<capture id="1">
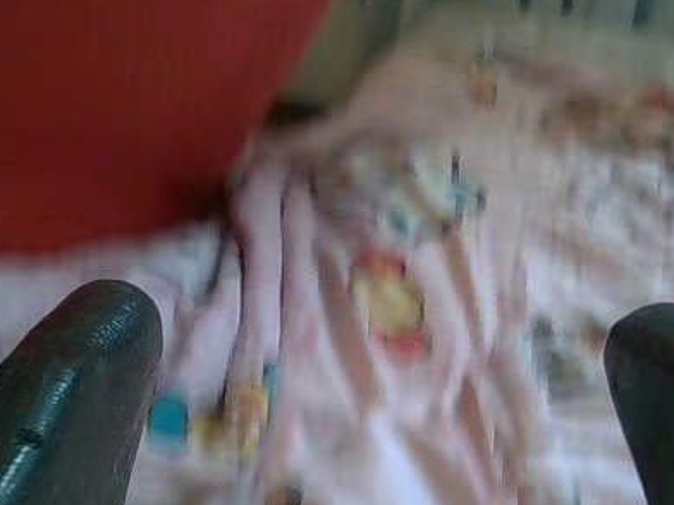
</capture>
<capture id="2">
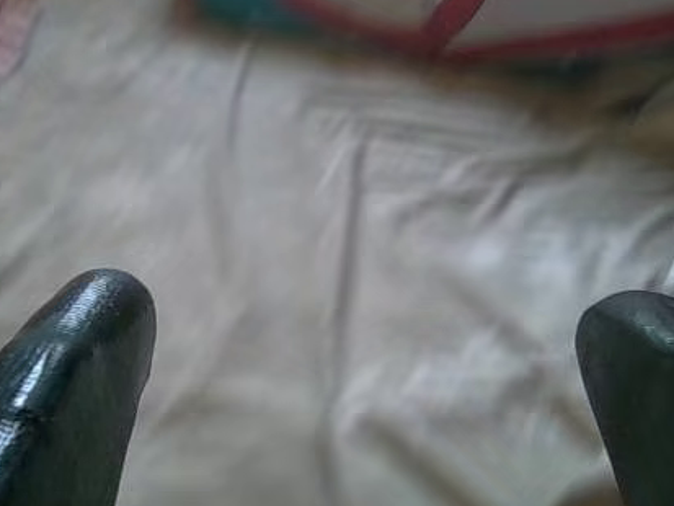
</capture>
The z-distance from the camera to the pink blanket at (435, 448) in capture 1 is 43.1 centimeters.
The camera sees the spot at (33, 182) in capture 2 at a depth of 68.6 centimeters.
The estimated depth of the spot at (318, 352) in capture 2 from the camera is 51.8 centimeters.
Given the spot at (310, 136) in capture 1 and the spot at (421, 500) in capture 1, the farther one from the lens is the spot at (310, 136) in capture 1.
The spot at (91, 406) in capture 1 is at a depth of 7.5 centimeters.
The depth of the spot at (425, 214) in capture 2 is 68.8 centimeters.
